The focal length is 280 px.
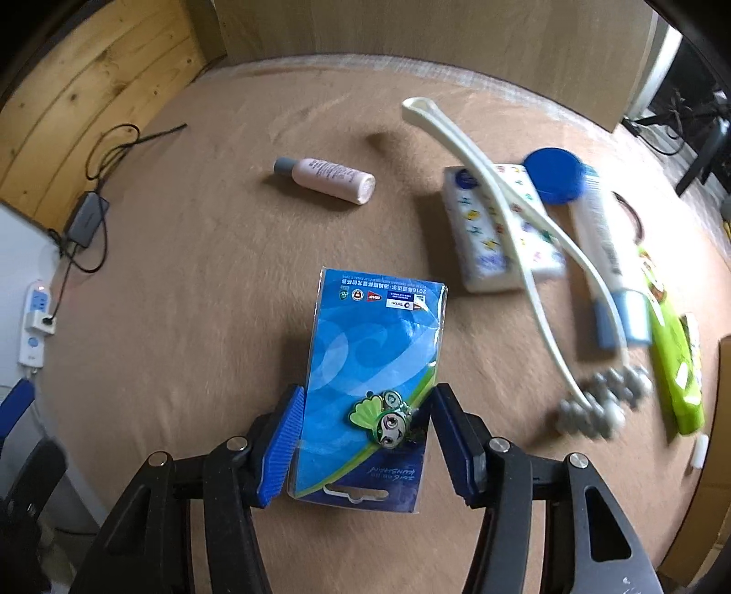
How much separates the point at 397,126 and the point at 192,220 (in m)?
0.181

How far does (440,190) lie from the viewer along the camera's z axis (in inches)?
6.52

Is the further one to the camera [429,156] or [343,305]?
[429,156]

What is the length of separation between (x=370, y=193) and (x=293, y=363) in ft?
0.376

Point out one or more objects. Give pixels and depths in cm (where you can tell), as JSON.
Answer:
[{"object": "blue round lid", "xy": [555, 176], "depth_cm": 13.6}, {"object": "white tube", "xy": [607, 256]}, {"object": "blue carded pin badge packet", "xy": [372, 366], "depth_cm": 11.2}, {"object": "tan cloth-covered table", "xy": [205, 297], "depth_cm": 16.8}, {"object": "patterned white box", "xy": [484, 256], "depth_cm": 12.4}, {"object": "cream roller massager", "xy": [511, 237], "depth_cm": 12.2}]

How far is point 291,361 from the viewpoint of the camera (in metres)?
0.151

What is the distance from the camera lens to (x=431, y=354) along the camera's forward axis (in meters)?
0.113

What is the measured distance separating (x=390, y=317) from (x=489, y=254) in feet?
0.191

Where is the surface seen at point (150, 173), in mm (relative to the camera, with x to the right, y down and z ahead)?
(-251, -163, 222)

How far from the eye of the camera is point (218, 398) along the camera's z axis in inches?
5.94

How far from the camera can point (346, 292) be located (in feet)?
0.391

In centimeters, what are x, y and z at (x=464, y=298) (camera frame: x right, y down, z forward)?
(5.3, -0.9, 14.7)

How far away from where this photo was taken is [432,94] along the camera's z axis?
0.193m

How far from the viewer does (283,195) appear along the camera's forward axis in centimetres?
17.9

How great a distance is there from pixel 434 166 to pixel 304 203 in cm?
9.3

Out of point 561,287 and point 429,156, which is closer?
point 561,287

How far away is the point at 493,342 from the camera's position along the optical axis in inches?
5.50

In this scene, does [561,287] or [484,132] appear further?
[484,132]
